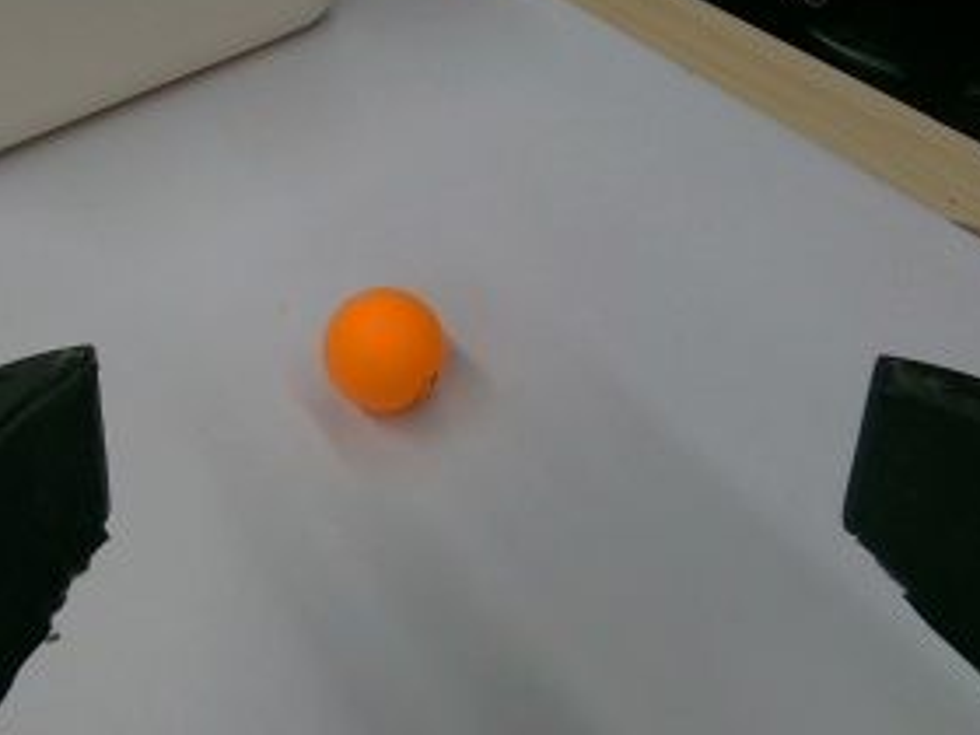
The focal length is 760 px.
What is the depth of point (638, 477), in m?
0.240
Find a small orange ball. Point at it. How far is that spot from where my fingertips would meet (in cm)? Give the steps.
Where the fingertips would meet: pixel (458, 359), depth ≈ 11.2 cm
Small orange ball: pixel (386, 337), depth ≈ 23.1 cm
Forward = object depth - fingertip depth = 23.1 - 11.2 = 11.9 cm
Right of the fingertips ≈ -1.2 cm
Down from the fingertips ≈ 0.0 cm
Total distance = sqrt(forward^2 + right^2 + down^2) = sqrt(11.9^2 + (-1.2)^2 + 0.0^2) = 12.0 cm
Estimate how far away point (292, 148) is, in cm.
34.3
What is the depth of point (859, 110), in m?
0.393
